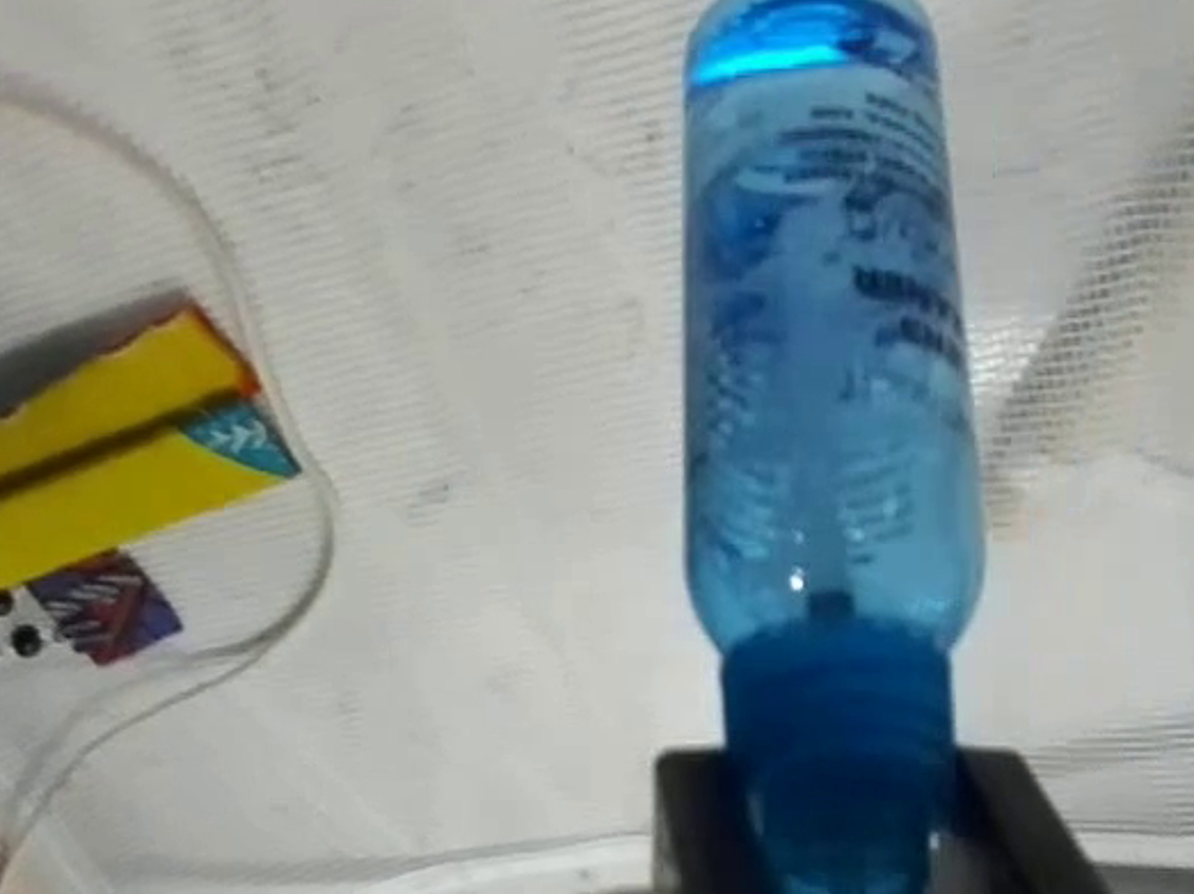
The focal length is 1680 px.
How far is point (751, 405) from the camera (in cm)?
17.7
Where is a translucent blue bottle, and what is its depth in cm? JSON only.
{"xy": [838, 504], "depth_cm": 16.9}
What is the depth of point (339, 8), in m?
0.306
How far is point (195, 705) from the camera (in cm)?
44.1
